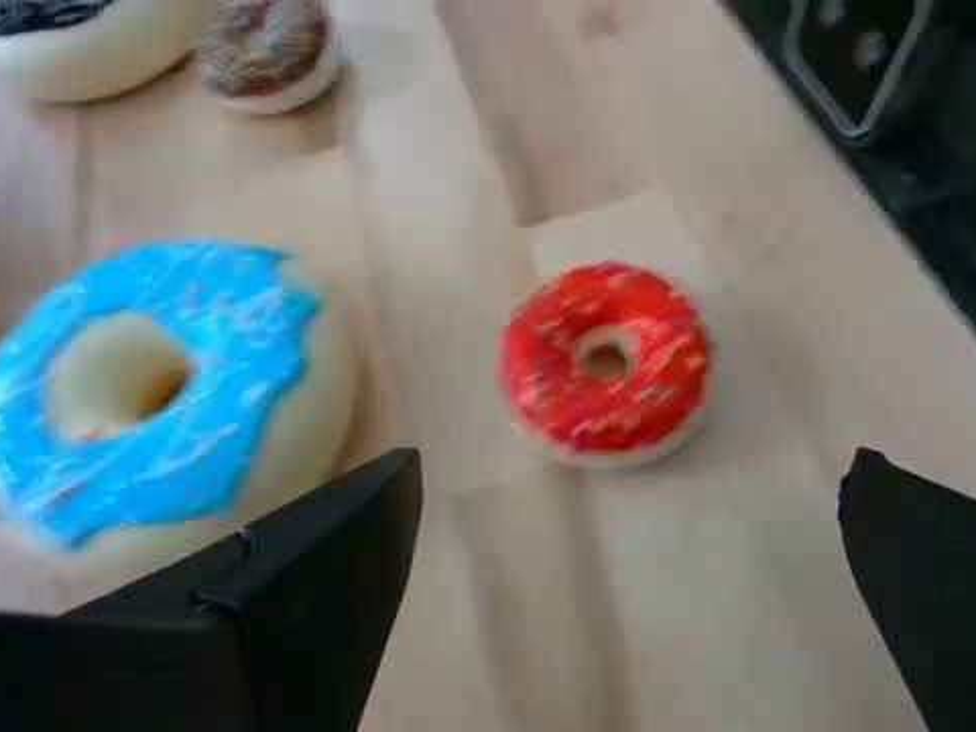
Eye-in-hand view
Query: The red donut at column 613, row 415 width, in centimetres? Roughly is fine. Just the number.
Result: 5
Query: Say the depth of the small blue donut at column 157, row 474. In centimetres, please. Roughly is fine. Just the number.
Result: 13
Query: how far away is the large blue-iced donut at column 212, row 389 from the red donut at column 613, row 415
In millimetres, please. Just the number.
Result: 85
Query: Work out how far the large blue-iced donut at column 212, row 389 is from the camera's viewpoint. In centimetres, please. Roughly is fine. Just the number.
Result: 14
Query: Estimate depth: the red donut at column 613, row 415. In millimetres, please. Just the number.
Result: 139
